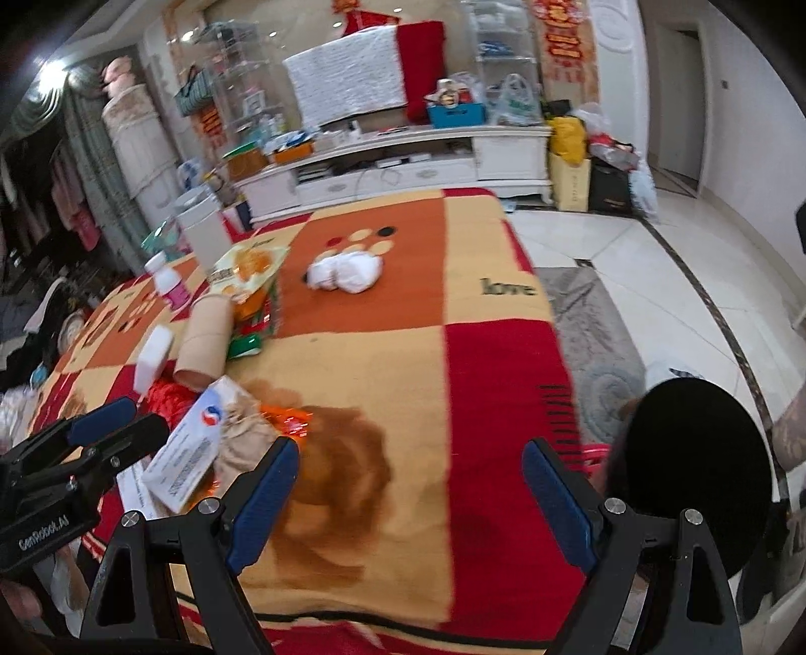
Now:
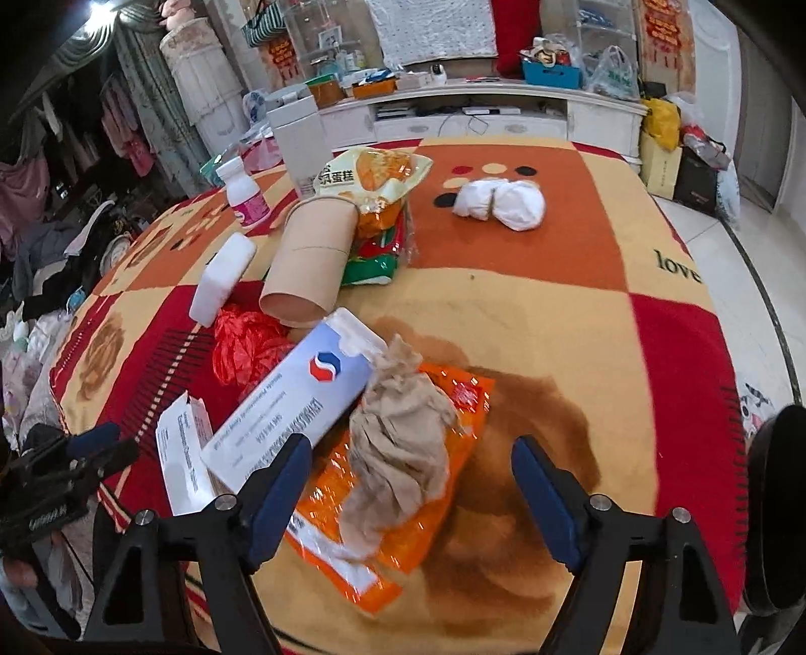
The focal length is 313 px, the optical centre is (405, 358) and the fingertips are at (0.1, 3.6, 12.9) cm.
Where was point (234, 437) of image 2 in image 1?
[160, 465]
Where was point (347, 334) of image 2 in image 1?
[224, 393]
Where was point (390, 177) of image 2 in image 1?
[254, 272]
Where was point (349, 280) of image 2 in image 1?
[232, 355]
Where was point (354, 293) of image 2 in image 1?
[238, 363]
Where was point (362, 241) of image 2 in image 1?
[243, 323]
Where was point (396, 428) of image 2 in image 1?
[236, 446]
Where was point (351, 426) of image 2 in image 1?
[217, 448]
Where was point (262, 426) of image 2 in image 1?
[176, 456]
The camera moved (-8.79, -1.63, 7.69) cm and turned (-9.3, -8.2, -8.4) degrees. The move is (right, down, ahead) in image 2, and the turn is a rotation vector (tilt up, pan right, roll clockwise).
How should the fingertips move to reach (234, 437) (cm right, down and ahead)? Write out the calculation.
In image 1: (160, 465)
Lens distortion: too large to triangulate
Estimated depth ~ 14.7 cm
Right of the camera ~ -9.2 cm
Down from the camera ~ 4.3 cm
From the fingertips = (right, down, depth) - fingertips = (-9.2, 4.3, 14.7) - (0.1, 3.6, 12.9) = (-9.3, 0.7, 1.8) cm
Is that point where the fingertips would close? no
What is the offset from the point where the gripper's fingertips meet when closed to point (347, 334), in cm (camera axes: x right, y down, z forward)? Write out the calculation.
In image 1: (224, 393)
Lens distortion: too large to triangulate
Estimated depth ~ 18.4 cm
Right of the camera = (x - centre x) * depth / focal length = (347 - 405) * 18.4 / 313 = -3.4 cm
Down from the camera = (y - centre y) * depth / focal length = (334 - 358) * 18.4 / 313 = -1.4 cm
From the fingertips = (right, down, depth) - fingertips = (-3.4, -1.4, 18.4) - (0.1, 3.6, 12.9) = (-3.5, -5.0, 5.5) cm
Is that point where the fingertips would close? no
